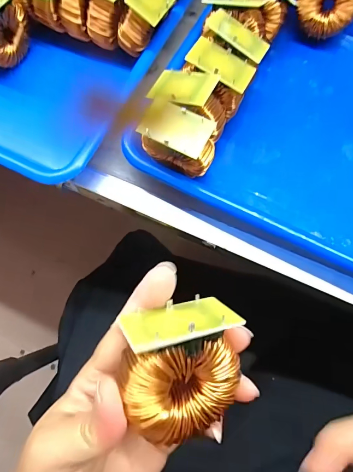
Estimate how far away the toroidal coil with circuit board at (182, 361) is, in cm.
15.4
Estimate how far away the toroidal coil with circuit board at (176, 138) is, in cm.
25.2
